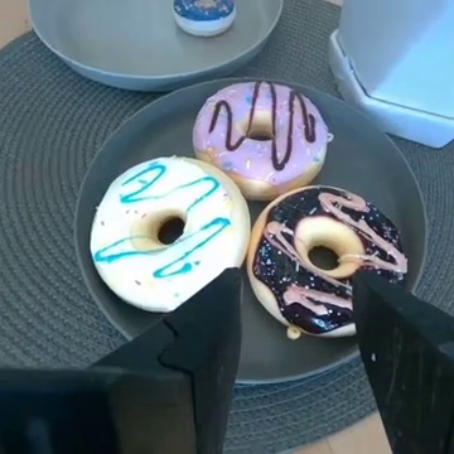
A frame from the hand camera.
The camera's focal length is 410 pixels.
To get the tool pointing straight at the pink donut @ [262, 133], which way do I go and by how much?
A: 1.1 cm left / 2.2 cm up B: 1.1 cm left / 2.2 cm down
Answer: A: 1.1 cm left / 2.2 cm up
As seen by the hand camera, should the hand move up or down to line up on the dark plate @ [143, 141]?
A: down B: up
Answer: B: up
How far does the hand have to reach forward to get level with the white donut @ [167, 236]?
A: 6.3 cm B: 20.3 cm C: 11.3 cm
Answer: C: 11.3 cm
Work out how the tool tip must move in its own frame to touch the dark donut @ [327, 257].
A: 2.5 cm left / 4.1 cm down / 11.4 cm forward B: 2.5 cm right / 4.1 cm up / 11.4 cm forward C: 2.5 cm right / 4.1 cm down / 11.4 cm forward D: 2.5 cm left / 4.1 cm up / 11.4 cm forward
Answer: C: 2.5 cm right / 4.1 cm down / 11.4 cm forward
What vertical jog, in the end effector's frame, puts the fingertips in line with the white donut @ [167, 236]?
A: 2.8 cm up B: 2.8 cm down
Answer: B: 2.8 cm down
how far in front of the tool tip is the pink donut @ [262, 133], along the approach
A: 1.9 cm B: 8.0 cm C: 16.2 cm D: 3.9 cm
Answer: C: 16.2 cm
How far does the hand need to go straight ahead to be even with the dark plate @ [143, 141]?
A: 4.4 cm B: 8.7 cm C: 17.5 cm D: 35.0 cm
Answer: C: 17.5 cm
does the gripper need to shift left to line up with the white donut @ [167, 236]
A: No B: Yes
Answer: B: Yes
